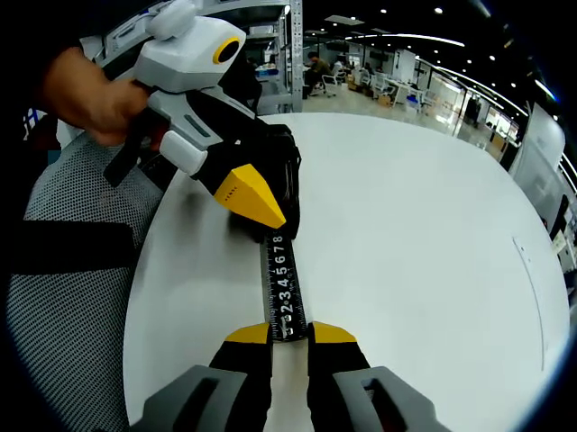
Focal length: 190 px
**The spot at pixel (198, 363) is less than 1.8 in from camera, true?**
Nope

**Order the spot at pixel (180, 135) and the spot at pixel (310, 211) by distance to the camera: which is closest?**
spot at pixel (180, 135)

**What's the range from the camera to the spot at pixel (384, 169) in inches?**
9.9

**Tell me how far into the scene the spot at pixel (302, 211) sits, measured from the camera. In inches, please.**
7.7

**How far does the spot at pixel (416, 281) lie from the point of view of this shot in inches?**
5.6

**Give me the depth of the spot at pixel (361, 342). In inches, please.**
4.6

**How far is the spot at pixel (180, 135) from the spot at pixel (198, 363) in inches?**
6.3

